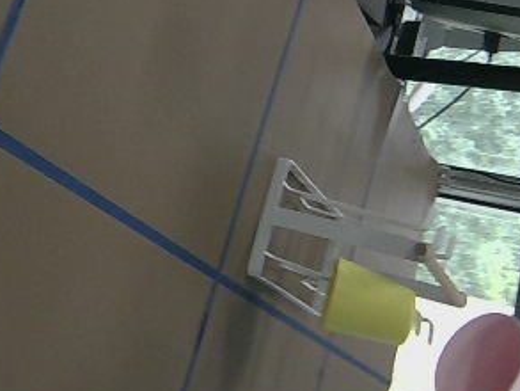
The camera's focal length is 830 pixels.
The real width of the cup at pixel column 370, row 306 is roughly 8.6 centimeters.
